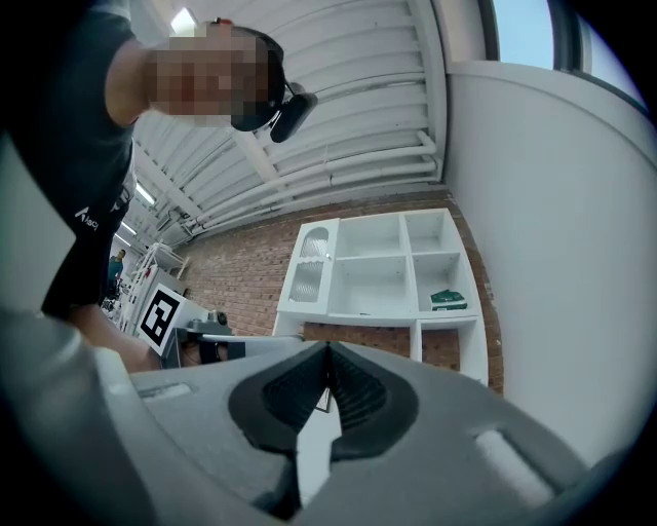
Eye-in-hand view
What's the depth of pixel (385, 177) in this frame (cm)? 143.9 cm
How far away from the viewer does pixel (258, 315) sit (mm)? 1297 mm
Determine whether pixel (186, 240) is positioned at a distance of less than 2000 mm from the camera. no
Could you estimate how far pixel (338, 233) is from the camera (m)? 1.028 m
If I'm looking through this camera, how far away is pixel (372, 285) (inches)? 40.7 in
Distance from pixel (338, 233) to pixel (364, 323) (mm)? 585 mm
